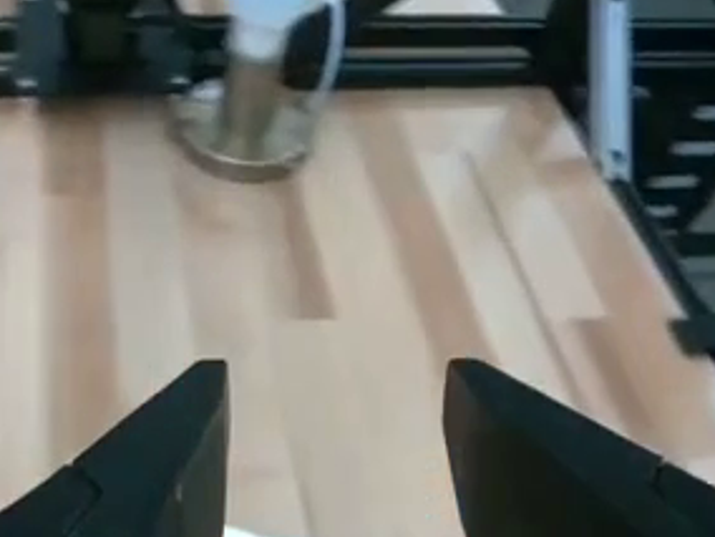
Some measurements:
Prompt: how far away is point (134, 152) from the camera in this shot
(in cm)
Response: Roughly 55.3 cm.

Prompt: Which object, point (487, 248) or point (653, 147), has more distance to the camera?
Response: Point (653, 147) is further away.

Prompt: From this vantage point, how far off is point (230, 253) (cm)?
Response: I'd estimate 51.1 cm.

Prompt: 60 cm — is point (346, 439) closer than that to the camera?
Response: yes

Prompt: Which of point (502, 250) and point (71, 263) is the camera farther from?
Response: I think point (502, 250).

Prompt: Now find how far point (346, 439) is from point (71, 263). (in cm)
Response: My estimate is 19.6 cm.

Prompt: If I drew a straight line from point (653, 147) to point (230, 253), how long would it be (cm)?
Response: That's roughly 44.0 cm.

